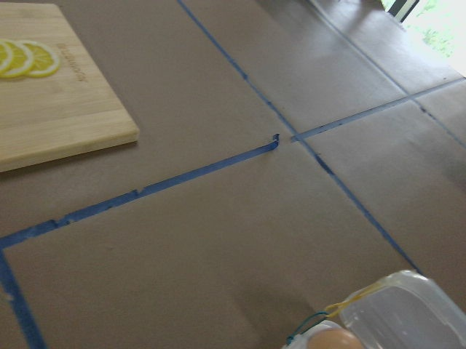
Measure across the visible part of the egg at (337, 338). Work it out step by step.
True size ≈ 3.8 cm
Edge pixels: (309, 338), (357, 338)
Size in pixels = 357 - 309 = 48 px
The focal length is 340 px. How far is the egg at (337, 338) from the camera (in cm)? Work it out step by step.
Distance from the camera = focal length × true size / size in pixels = 340 × 3.8 / 48 = 26.9 cm
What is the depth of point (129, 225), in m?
0.323
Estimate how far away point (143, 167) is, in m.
0.368
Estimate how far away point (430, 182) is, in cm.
57.2
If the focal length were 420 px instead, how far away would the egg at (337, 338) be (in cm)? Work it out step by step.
Distance from the camera = focal length × true size / size in pixels = 420 × 3.8 / 48 = 33.2 cm
